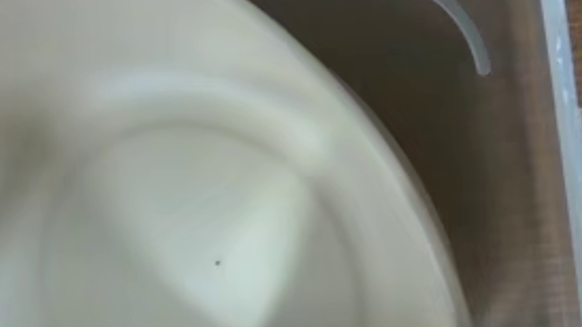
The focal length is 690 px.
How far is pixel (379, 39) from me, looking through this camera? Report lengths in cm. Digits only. 16.7
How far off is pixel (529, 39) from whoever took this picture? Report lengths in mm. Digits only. 154
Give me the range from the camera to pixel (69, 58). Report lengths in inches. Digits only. 6.5
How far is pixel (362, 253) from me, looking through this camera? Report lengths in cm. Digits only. 16.5
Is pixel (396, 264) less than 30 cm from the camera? Yes
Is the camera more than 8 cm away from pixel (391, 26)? Yes
